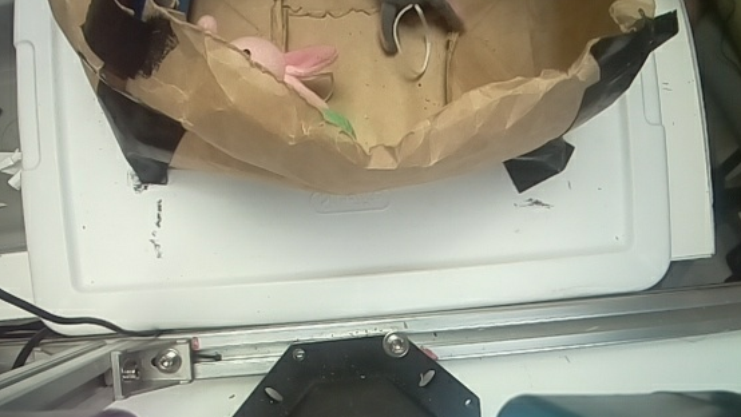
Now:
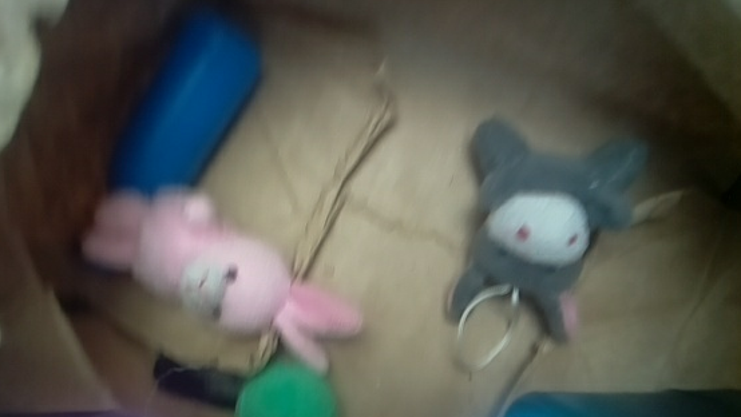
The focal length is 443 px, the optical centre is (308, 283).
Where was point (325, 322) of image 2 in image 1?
[316, 63]
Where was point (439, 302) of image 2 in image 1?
[377, 47]
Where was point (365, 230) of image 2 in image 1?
[311, 24]
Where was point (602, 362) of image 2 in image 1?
[490, 34]
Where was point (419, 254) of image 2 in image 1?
[351, 24]
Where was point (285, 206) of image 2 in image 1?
[252, 31]
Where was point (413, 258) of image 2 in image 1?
[349, 28]
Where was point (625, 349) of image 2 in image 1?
[499, 20]
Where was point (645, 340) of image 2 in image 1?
[507, 8]
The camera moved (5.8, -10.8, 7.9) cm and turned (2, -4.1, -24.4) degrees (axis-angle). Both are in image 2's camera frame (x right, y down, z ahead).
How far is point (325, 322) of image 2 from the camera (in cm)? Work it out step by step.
In image 1: (316, 63)
Lens distortion: small
Corrected for the turn = (316, 63) rotated by (-2, 4.1, 24.4) degrees = (433, 109)
Disparity in y = 109 - 322 = -213 px
Pixels from centre = 109 - 283 = -174 px
Depth = (focal length * move down - pixels from centre * move ahead) / disparity = (443 * (-10.8) - (-174) * 7.9) / (-213) = (-4784.4 - (-1374.6)) / (-213) = -3409.8 / (-213) = 16.0 cm
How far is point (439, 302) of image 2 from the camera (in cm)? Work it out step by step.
In image 1: (377, 47)
Lens distortion: small
Corrected for the turn = (377, 47) rotated by (-2, 4.1, 24.4) degrees = (497, 117)
Disparity in y = 117 - 302 = -185 px
Pixels from centre = 117 - 283 = -166 px
Depth = (focal length * move down - pixels from centre * move ahead) / disparity = (443 * (-10.8) - (-166) * 7.9) / (-185) = (-4784.4 - (-1311.4)) / (-185) = -3473 / (-185) = 18.8 cm
